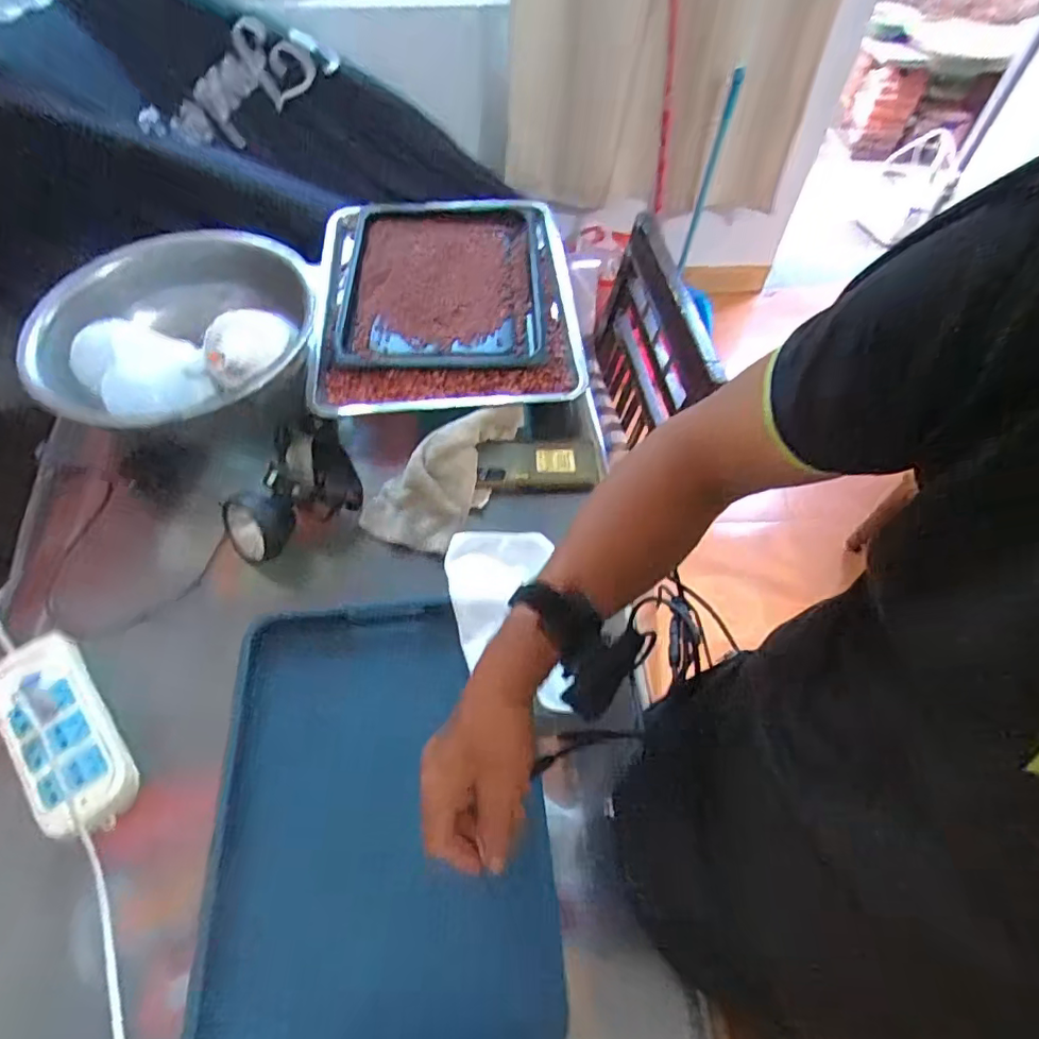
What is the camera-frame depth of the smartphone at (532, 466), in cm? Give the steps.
Opposite edges: (477, 466), (601, 468)
True size parallel to the image plane ~ 15.8 cm
Size in the image = sqrt((601 - 477)**2 + (468 - 466)**2) = 124 px
Focal length ~ 600 px
Distance = focal length * true size / size in the image = 600 * 15.8 / 124 = 76.5 cm
